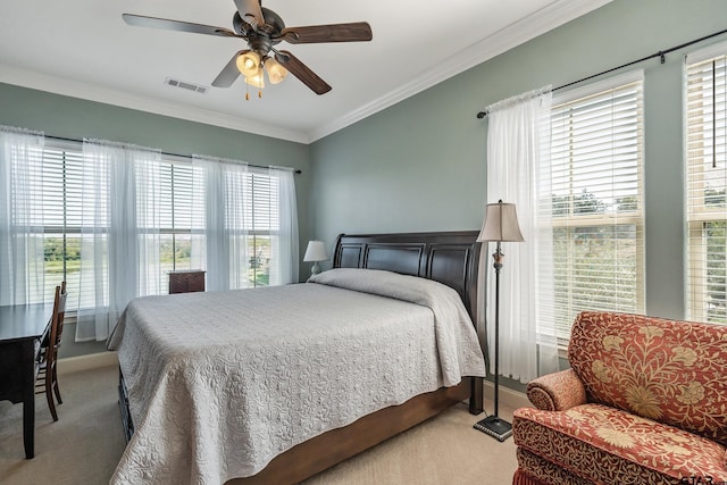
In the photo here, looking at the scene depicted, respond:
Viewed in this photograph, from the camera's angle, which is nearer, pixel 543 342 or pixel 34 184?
pixel 543 342

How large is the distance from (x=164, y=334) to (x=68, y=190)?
2.90 m

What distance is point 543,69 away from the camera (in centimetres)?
244

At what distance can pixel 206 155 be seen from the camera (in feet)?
14.0

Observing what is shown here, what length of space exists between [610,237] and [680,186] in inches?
17.3

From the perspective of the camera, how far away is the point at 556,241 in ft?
7.80

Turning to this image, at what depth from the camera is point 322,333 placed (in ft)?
5.78

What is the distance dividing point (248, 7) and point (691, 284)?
2.77 meters

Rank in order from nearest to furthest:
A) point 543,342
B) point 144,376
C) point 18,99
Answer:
1. point 144,376
2. point 543,342
3. point 18,99

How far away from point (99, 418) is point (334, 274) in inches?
87.7

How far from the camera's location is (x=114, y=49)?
9.27ft

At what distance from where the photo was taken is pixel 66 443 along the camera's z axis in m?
2.16

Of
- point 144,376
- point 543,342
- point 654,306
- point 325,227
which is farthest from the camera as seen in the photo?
point 325,227

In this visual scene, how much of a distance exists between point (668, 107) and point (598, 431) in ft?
5.92

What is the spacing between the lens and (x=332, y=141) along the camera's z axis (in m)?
4.77

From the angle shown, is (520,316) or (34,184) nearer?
(520,316)

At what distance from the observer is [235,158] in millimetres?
4531

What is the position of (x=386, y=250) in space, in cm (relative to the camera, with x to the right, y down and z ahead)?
(25, 9, 355)

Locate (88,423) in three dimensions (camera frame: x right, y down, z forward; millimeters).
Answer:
(-2031, 1332, 2424)

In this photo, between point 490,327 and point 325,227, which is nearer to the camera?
point 490,327

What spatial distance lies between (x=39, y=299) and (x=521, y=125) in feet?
15.4

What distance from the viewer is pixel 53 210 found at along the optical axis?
11.1 ft

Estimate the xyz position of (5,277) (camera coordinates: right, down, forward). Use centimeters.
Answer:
(-336, 33, 308)
